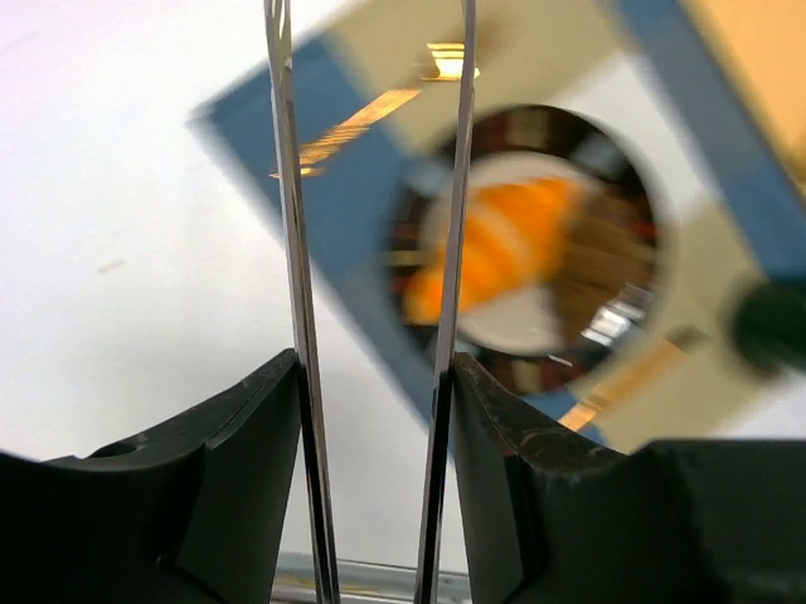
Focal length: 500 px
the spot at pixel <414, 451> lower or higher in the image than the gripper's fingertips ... Lower
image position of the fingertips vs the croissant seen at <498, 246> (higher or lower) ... Lower
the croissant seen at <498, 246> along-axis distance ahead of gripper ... 6.8 inches
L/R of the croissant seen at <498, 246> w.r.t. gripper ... Right
